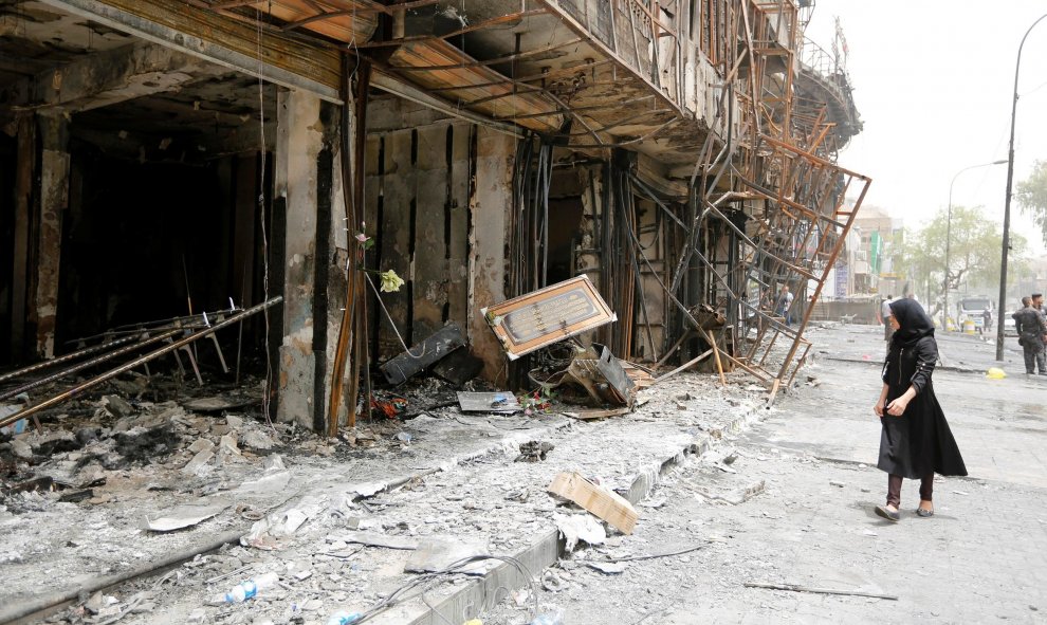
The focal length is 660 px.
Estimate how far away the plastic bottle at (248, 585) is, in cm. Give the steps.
Endpoints: (210, 602), (278, 575)
Physical span ≈ 31.9 cm
Span in the image = √((278 - 210)² + (602 - 575)²) = 73 px
Distance from the camera = focal length · physical span / span in the image = 660 · 31.9 / 73 = 288.4 cm
